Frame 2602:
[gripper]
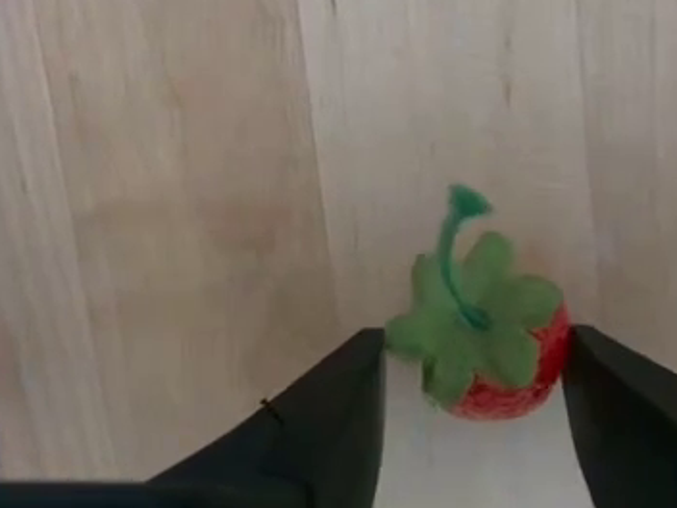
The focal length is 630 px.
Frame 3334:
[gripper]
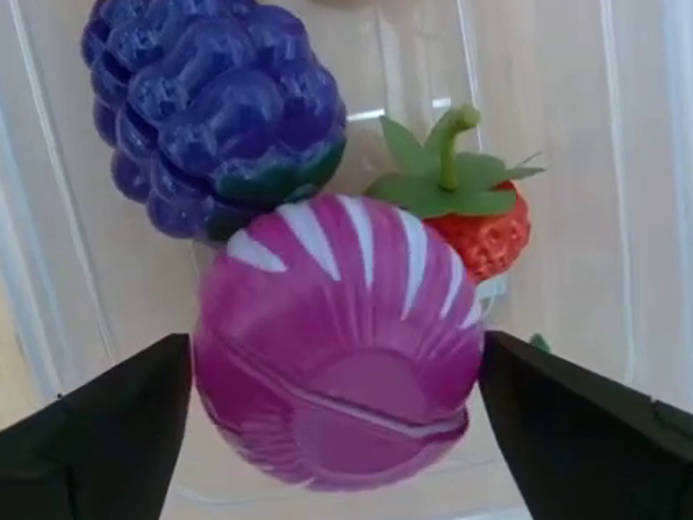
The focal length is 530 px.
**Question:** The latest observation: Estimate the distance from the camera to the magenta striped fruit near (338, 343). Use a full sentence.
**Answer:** The distance between the lens and the magenta striped fruit near (338, 343) is 3 in.

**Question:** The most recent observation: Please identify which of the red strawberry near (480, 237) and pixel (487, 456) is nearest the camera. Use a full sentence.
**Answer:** Of the red strawberry near (480, 237) and pixel (487, 456), the one in front from the camera's view is the red strawberry near (480, 237).

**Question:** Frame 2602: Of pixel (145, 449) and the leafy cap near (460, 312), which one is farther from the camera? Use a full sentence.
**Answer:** Depth comparison of the leafy cap near (460, 312) and pixel (145, 449): the farther is pixel (145, 449).

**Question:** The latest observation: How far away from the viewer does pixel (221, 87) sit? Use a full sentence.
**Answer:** The estimated depth of pixel (221, 87) from the camera is 4 in.

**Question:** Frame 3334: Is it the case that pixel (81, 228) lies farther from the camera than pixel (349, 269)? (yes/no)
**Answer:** Yes.

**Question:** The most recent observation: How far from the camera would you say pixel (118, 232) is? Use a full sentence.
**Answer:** The camera sees pixel (118, 232) at a depth of 5 in.

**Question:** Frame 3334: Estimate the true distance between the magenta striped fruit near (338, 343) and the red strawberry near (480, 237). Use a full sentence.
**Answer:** The magenta striped fruit near (338, 343) and the red strawberry near (480, 237) are 2 in apart.

